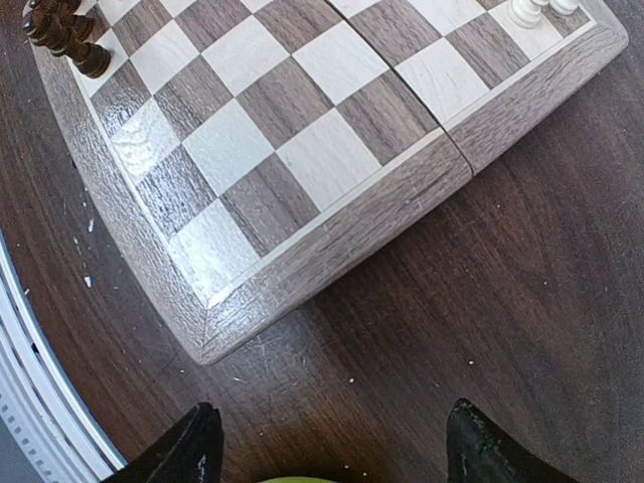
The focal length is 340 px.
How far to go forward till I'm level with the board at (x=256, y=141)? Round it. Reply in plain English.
0.07 m from the fingertips.
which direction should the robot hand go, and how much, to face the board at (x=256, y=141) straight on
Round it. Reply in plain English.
0.03 m left and 0.07 m up should do it.
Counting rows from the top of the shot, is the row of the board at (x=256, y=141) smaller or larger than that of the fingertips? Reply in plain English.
The row number is smaller for the board at (x=256, y=141).
